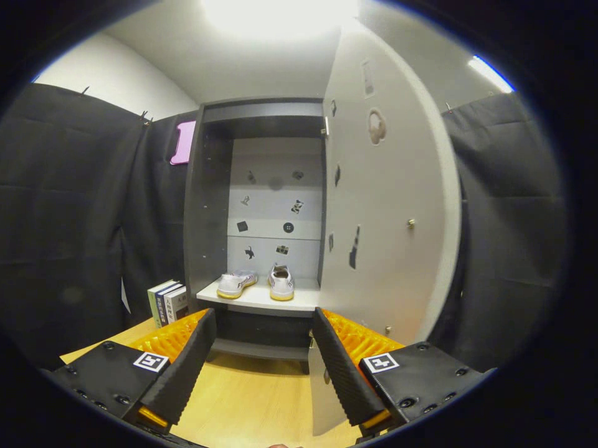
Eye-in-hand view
Where along the depth axis is the surface at (161, 231), counting from the camera in inches?
I'd say 33.3 in.
Depth reading at the shoe cabinet at (206, 205) in inches?
22.0 in or so.
depth of the surface at (166, 239)
I need it in inches.
Depth: 33.2 in.
Between the surface at (218, 298) and the shoe cabinet at (206, 205), how far is it in inches?
Estimated: 12.2 in.
Give me the range from the camera to the surface at (156, 177). I need it in inches.
About 33.6 in from the camera.
Please compute the straight-line distance between the surface at (265, 149) and the surface at (156, 177). I need it in inches.
It comes to 24.3 in.
Need to know if the surface at (257, 203) is further from the camera than the surface at (218, 298).
Yes
